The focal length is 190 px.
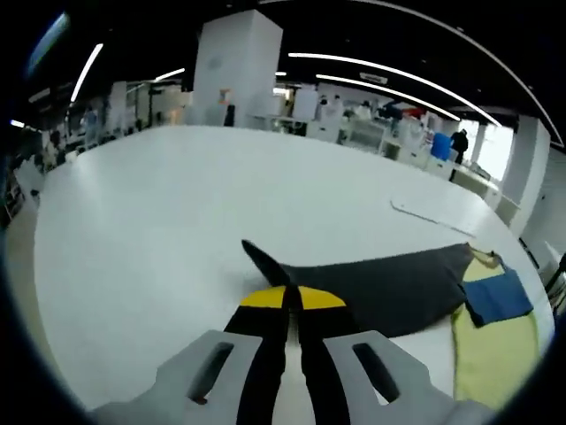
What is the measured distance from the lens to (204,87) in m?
2.216

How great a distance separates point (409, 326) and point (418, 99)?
6950 millimetres

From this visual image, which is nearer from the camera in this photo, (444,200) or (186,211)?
(186,211)

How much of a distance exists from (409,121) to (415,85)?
1.329 metres

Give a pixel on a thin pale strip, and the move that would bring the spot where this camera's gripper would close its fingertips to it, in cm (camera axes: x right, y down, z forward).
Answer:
(421, 216), offset (31.2, -3.0, 24.5)

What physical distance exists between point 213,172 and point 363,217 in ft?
1.198

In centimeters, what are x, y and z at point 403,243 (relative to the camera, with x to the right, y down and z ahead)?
(19.4, 6.2, 27.9)

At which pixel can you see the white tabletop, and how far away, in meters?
[159, 204], 0.291 meters

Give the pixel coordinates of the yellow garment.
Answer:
[496,354]

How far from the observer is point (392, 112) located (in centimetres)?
497.1

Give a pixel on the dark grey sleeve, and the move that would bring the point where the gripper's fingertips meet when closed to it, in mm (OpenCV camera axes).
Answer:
[389,283], offset (126, 44, 74)

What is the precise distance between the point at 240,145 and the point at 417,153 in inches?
83.40

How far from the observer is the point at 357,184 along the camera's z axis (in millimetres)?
481

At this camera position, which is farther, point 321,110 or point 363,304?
point 321,110

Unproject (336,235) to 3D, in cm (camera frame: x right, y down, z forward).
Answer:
(7.0, 4.3, 28.1)

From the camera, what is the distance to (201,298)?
0.526 feet

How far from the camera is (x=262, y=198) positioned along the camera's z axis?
35.3cm

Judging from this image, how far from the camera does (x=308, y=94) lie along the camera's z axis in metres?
2.041

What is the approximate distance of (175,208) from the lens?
0.940ft

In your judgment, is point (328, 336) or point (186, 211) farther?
point (186, 211)

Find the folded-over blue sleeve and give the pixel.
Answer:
(498, 297)

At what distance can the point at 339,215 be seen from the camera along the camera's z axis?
335mm
